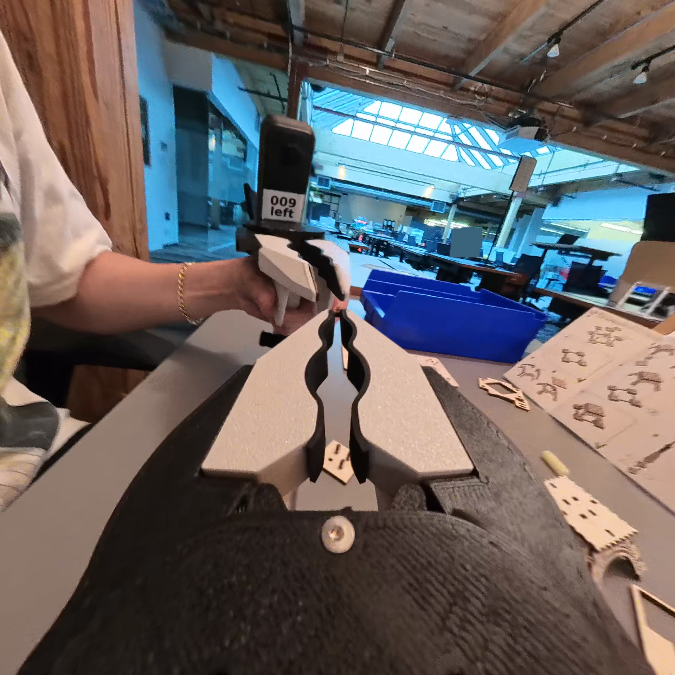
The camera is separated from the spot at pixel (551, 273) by 16.2 feet.
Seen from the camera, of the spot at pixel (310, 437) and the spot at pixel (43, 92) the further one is the spot at pixel (43, 92).
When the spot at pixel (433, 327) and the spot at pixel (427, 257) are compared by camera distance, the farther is the spot at pixel (427, 257).
